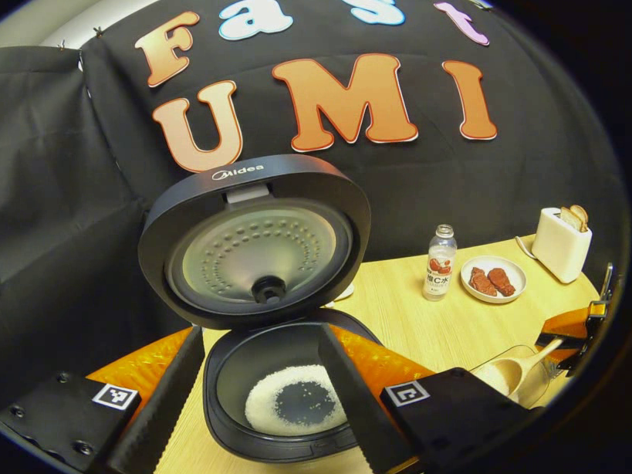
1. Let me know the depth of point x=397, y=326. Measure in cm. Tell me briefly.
The range from the camera to point x=397, y=326 is 47.2 cm.
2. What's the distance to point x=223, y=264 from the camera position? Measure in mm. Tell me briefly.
The depth of point x=223, y=264 is 247 mm.
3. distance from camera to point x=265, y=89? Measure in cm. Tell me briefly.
The depth of point x=265, y=89 is 59.3 cm.
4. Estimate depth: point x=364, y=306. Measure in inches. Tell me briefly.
Point x=364, y=306 appears at a camera distance of 22.0 in.
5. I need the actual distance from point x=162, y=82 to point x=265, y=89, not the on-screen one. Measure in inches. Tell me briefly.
The distance from point x=162, y=82 to point x=265, y=89 is 17.0 in.
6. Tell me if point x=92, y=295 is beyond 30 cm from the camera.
Yes
